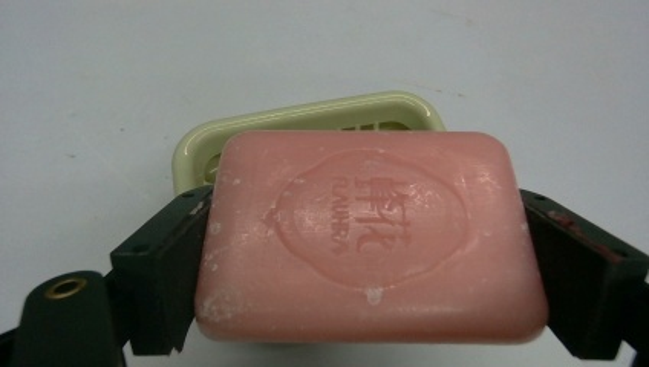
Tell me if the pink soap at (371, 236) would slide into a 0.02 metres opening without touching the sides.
No.
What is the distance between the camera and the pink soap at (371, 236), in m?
Somewhere near 0.06 metres.
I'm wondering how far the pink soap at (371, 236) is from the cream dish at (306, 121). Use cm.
It comes to 10 centimetres.
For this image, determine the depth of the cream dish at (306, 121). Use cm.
I'd estimate 15 centimetres.
